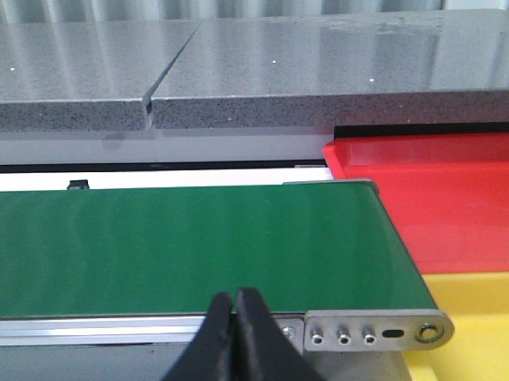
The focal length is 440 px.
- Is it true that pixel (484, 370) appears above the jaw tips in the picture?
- No.
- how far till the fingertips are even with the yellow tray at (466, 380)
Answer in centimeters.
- 13.1 cm.
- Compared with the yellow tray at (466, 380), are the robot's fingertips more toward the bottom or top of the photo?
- Top.
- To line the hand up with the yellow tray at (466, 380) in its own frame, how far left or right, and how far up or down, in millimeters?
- Right by 146 mm, down by 134 mm.
